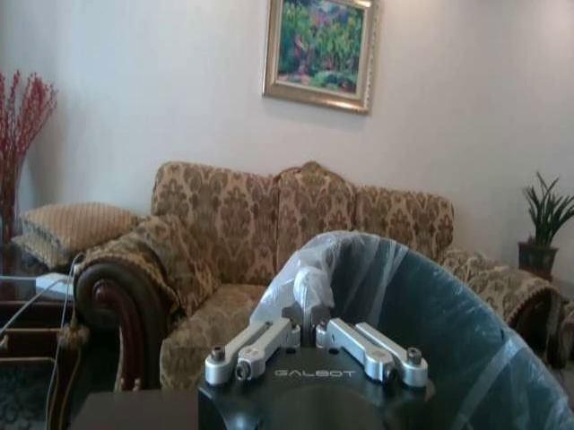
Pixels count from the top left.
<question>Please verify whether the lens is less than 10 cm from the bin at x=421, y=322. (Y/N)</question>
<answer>N</answer>
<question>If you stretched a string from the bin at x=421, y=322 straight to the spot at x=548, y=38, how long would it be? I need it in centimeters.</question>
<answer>330.5</answer>
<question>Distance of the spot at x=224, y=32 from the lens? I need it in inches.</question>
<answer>79.3</answer>
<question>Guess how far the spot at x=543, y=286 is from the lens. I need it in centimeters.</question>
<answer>149.5</answer>
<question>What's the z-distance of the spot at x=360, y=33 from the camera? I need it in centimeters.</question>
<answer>216.8</answer>
